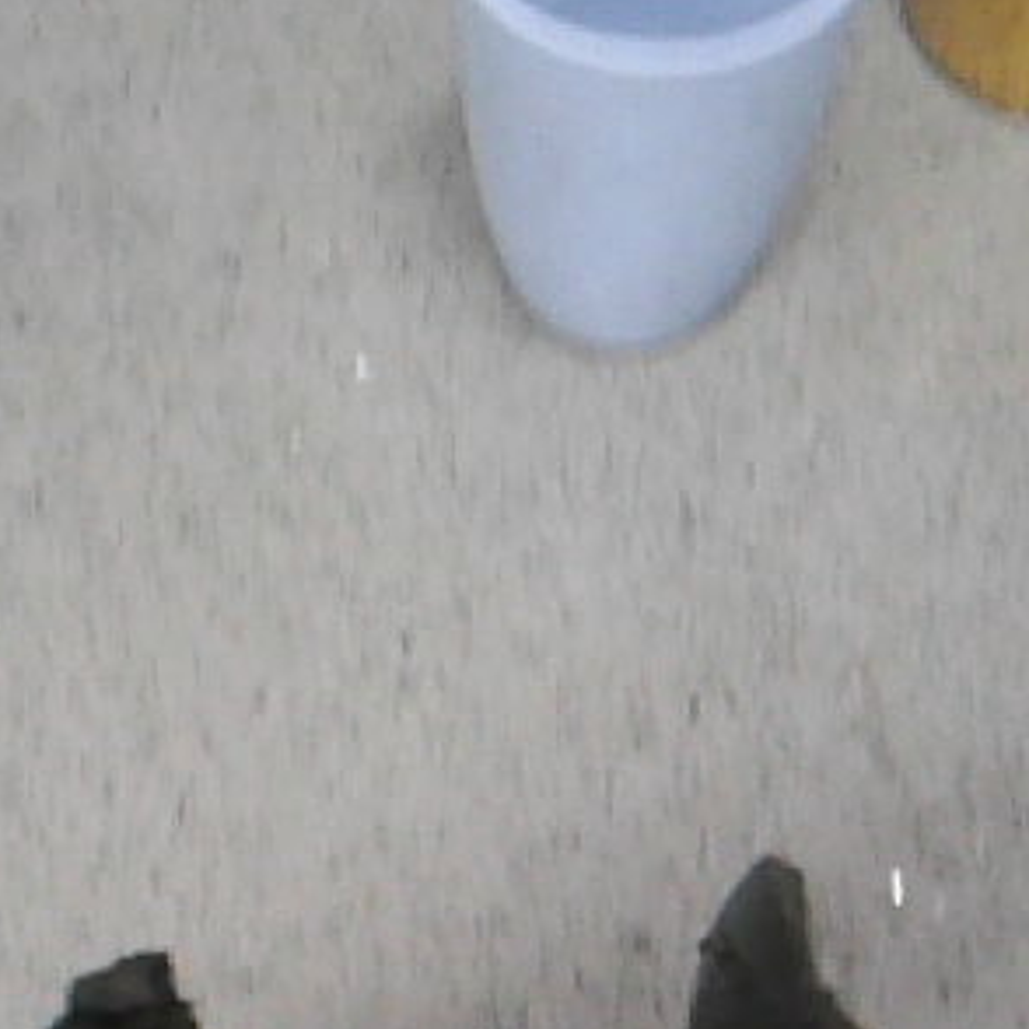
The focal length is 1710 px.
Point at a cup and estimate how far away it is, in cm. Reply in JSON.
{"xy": [649, 71], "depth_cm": 29.3}
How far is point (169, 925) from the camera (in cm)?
33.8
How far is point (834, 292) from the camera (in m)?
0.398
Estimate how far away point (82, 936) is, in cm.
33.7
